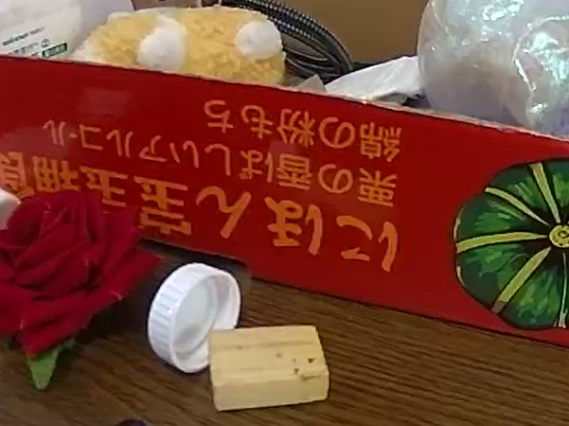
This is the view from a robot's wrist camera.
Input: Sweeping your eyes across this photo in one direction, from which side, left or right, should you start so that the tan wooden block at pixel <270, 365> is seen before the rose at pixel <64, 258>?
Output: right
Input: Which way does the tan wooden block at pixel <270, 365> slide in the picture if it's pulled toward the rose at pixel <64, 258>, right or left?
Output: left
